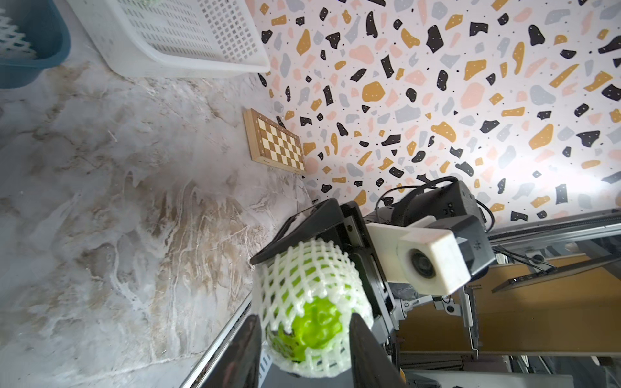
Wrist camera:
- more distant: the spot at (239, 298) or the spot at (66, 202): The spot at (239, 298)
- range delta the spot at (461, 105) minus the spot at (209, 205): 21 cm
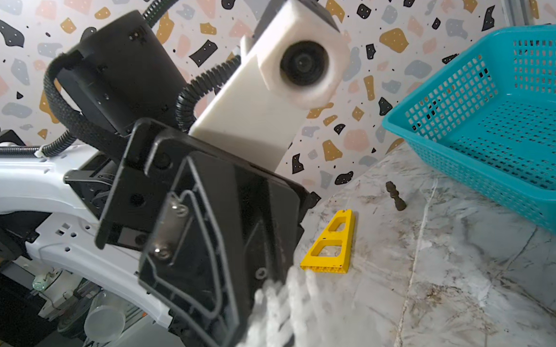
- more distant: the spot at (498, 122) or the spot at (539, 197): The spot at (498, 122)
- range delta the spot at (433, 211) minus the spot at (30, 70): -15 cm
